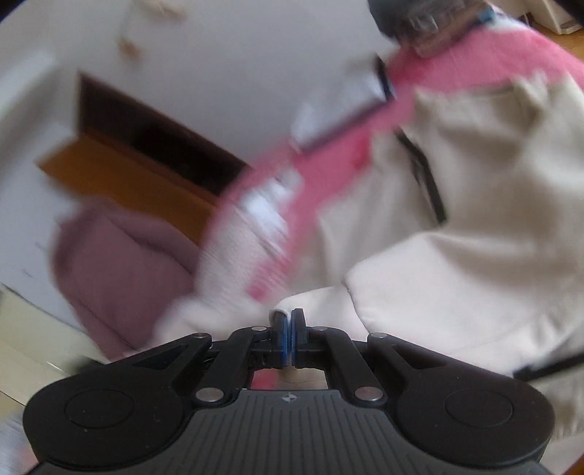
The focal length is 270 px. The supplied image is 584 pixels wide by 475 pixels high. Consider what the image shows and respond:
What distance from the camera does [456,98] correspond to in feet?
0.976

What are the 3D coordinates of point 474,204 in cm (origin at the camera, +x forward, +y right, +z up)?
(24.8, 20.3, 5.1)

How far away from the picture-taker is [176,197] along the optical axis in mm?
2318

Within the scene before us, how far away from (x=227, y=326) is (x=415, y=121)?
1.516 ft

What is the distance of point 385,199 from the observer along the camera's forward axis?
38.4 cm

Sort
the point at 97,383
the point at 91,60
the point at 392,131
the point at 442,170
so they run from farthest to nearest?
1. the point at 91,60
2. the point at 392,131
3. the point at 442,170
4. the point at 97,383

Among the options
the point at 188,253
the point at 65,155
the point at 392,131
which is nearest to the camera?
the point at 392,131

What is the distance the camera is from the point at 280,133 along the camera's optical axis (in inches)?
71.27

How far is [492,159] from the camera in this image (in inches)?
9.17

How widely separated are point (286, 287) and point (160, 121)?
207.3 centimetres

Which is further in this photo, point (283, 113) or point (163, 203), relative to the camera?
point (163, 203)

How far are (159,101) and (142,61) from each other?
384 millimetres

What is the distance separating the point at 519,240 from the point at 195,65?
187.5 cm

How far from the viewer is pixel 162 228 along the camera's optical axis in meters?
1.026

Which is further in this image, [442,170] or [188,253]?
[188,253]

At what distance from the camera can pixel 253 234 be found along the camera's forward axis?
589 millimetres

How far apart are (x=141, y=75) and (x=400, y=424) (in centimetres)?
221.5

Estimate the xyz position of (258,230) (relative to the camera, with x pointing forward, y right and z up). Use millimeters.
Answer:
(594, -66, 47)

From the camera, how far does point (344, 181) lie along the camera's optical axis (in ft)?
1.694

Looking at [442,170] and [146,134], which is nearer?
[442,170]

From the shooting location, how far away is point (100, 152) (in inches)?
77.48

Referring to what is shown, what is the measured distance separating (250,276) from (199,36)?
1.541m

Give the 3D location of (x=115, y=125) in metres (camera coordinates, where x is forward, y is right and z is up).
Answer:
(1.972, -1.616, 1.166)
